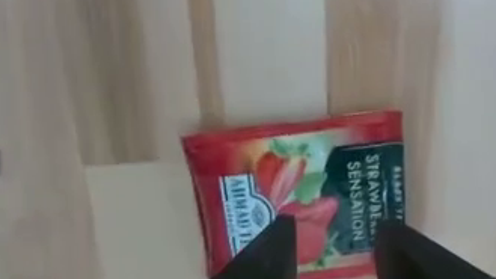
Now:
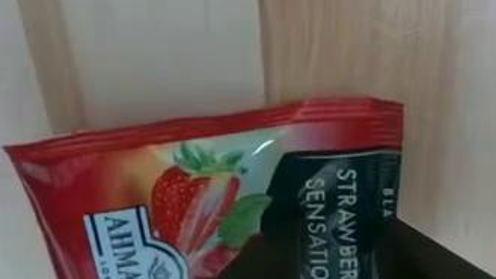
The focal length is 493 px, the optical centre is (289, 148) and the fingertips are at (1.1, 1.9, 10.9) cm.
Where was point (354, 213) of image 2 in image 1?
[378, 184]
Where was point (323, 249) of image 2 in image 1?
[360, 208]
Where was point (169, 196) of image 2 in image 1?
[266, 168]
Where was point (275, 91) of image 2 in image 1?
[332, 103]
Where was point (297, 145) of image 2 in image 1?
[342, 141]
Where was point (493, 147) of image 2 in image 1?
[459, 144]
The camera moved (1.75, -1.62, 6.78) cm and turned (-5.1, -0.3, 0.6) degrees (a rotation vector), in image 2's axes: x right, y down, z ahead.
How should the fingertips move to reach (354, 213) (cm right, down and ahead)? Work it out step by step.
Same point in image 1: (378, 184)
Lens distortion: small
Corrected for the turn = (378, 184) rotated by (5.1, 0.3, -0.6) degrees = (381, 139)
Parallax in y = 139 - 213 = -74 px
Pixels from centre = 139 - 148 = -9 px
Depth = (focal length * move down - pixels from centre * move ahead) / parallax = (493 * (-1.62) - (-9) * 6.78) / (-74) = (-798.66 - (-61.02)) / (-74) = -737.64 / (-74) = 10.0 cm
Right of the camera = (x - centre x) * depth / focal length = (354 - 289) * 10.0 / 493 = 1.3 cm
Down from the camera = (y - centre y) * depth / focal length = (213 - 148) * 10.0 / 493 = 1.3 cm
From the fingertips = (right, down, depth) - fingertips = (1.3, 1.3, 10.0) - (1.1, 1.9, 10.9) = (0.2, -0.6, -0.9) cm
Would closing now pinch that exact spot? yes
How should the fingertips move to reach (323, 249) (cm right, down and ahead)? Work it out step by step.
Same point in image 1: (360, 208)
Lens distortion: small
Corrected for the turn = (360, 208) rotated by (5.1, 0.3, -0.6) degrees = (363, 163)
Parallax in y = 163 - 249 = -86 px
Pixels from centre = 163 - 148 = 15 px
Depth = (focal length * move down - pixels from centre * move ahead) / parallax = (493 * (-1.62) - 15 * 6.78) / (-86) = (-798.66 - 101.7) / (-86) = -900.36 / (-86) = 10.5 cm
Right of the camera = (x - centre x) * depth / focal length = (323 - 289) * 10.5 / 493 = 0.7 cm
Down from the camera = (y - centre y) * depth / focal length = (249 - 148) * 10.5 / 493 = 2.2 cm
From the fingertips = (right, down, depth) - fingertips = (0.7, 2.2, 10.5) - (1.1, 1.9, 10.9) = (-0.4, 0.3, -0.4) cm
Would closing now pinch that exact spot? yes
